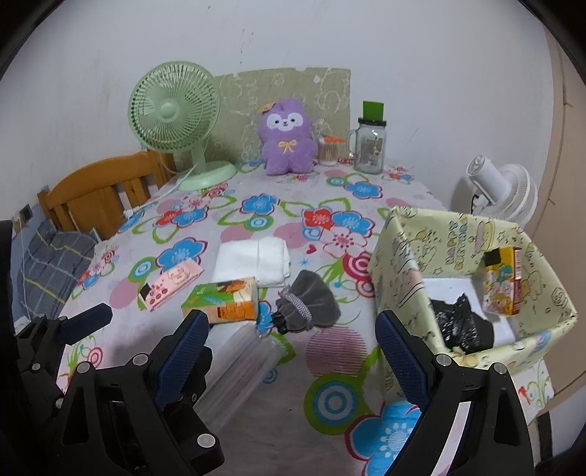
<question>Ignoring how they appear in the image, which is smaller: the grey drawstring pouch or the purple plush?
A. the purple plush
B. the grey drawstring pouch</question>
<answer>B</answer>
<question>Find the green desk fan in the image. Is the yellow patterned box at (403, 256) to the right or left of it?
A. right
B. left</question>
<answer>A</answer>
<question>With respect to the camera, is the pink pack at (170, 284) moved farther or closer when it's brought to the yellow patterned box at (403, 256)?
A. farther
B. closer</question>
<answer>B</answer>
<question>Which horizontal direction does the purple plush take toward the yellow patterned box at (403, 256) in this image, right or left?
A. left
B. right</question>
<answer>B</answer>
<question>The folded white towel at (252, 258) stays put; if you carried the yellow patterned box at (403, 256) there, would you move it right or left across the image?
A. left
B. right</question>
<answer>A</answer>
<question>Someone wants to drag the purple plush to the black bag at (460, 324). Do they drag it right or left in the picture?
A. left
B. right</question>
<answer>B</answer>
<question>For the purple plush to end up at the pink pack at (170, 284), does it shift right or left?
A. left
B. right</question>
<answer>A</answer>
